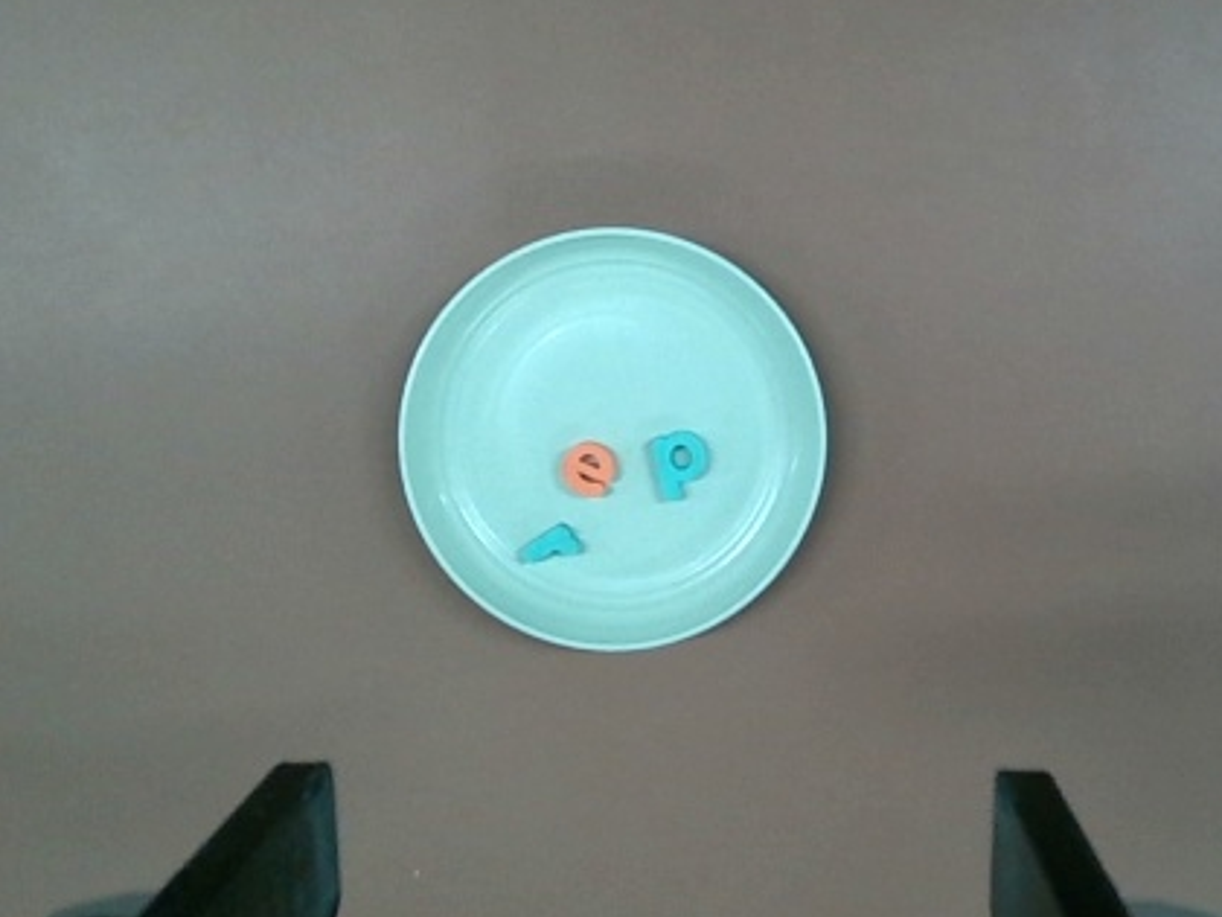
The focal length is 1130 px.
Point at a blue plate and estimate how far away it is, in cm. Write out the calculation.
Position in the image: (609, 353)
Endpoints: (400, 441), (824, 441)
Span in pixels = 824 - 400 = 424 px
Actual span ~ 19.9 cm
Depth = focal length * actual span / span in pixels = 1130 * 19.9 / 424 = 53.0 cm
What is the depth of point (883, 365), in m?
0.554
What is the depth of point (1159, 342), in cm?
55.9
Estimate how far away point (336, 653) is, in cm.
55.4
